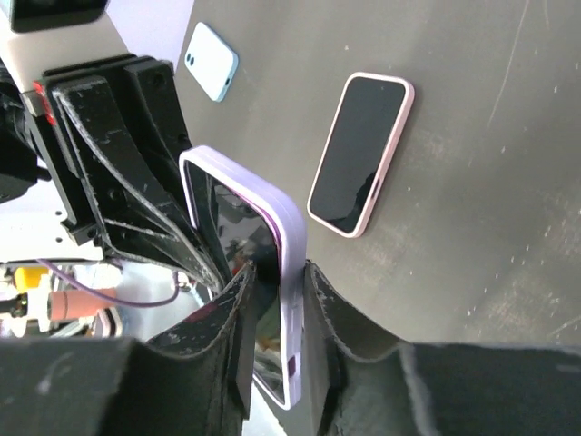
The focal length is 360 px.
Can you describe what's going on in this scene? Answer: A dark gripper at the bottom of the view is holding a phone-like device with a pale lilac edge, and another black robotic arm or gripper reaches in from the left beside it. A dark-screened phone with a pale pink edge and a small light blue phone-like object lie on a grey surface. Some blurry clutter, including a purple cable, is visible at the lower left.
Quick question, how long is the pink-cased phone at [360, 154]? Answer: 15.2 cm.
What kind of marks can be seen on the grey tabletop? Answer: It is dotted with small pale specks and has a few thin, light scratches.
